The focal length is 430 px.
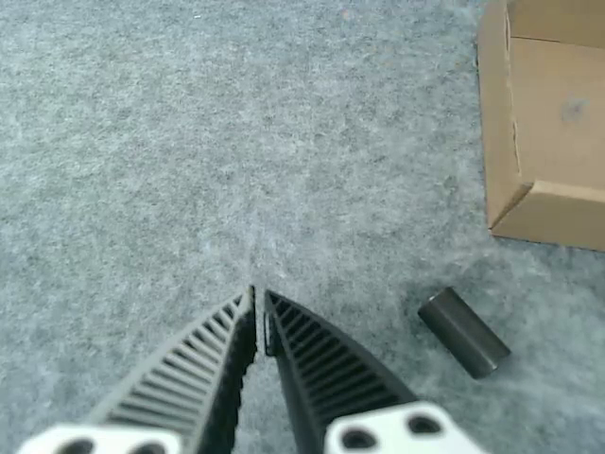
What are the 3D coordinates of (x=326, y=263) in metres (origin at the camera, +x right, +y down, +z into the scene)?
(0.013, 0.016, 0.218)

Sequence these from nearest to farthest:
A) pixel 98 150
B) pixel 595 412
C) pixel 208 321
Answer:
pixel 208 321 < pixel 595 412 < pixel 98 150

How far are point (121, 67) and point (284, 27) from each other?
0.111 m

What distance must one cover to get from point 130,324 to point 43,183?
103mm

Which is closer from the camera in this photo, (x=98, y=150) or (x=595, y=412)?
(x=595, y=412)

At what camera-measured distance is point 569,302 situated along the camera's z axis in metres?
0.203

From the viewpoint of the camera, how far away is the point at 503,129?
0.691 feet

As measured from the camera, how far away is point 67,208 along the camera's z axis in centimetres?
23.7

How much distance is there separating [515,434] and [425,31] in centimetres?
24.3

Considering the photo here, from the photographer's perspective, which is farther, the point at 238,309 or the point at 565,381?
the point at 565,381

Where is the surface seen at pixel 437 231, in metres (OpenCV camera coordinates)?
(0.070, 0.000, 0.222)

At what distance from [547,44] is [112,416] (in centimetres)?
31.8

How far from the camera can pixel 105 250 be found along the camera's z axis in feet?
0.737

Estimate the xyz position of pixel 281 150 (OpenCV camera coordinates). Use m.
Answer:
(-0.012, -0.047, 0.249)

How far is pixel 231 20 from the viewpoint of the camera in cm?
29.6

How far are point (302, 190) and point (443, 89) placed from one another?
0.111 m

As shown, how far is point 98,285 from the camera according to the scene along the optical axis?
0.216 m

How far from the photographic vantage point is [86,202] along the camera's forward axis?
0.780 feet

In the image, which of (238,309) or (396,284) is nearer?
(238,309)

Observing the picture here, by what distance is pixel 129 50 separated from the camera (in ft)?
0.939

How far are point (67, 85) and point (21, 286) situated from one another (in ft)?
0.443

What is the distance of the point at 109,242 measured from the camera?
226 mm

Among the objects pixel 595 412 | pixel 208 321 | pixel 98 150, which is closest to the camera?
pixel 208 321
